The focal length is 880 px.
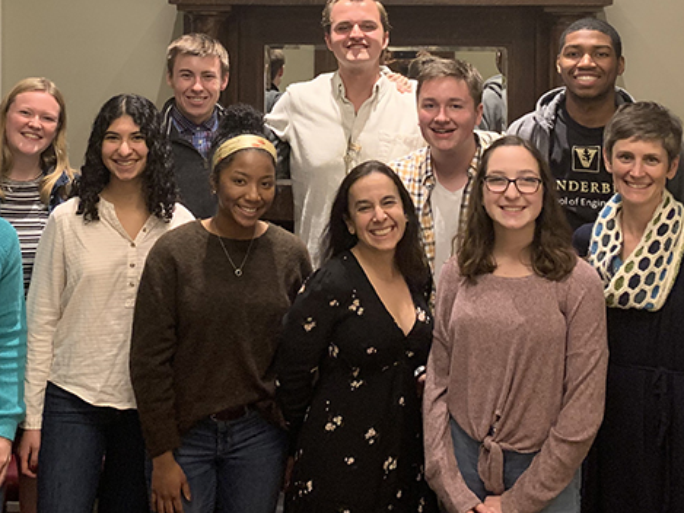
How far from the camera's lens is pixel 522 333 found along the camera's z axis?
1.83 metres

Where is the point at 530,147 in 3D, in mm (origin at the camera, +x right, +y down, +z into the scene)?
(401, -234, 1920)

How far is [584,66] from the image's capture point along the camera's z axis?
7.54 feet

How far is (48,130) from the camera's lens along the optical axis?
2.28 metres

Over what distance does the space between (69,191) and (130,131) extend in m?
0.33

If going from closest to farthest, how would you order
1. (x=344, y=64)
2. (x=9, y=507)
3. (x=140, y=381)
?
(x=140, y=381) < (x=344, y=64) < (x=9, y=507)

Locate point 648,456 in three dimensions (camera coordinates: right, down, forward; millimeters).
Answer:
(636, 418, 1921)

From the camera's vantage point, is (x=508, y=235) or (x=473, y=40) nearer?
(x=508, y=235)

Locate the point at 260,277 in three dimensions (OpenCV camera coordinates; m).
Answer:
(-0.18, 0.05, 1.93)

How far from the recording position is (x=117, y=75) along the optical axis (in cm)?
338

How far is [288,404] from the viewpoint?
1.94m

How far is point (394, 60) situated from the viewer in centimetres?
344

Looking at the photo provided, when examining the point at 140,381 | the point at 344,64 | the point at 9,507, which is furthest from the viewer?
the point at 9,507

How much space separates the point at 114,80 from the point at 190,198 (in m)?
1.15

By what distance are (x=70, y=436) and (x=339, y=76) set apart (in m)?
1.25

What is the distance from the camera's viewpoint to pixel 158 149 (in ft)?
6.75

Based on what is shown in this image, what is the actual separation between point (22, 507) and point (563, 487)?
52.5 inches

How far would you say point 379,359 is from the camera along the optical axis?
74.8 inches

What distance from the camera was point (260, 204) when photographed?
193 cm

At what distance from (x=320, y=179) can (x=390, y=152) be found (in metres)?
0.21

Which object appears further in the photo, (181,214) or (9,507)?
(9,507)

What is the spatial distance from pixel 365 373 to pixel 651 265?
640 millimetres

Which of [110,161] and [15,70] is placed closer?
[110,161]
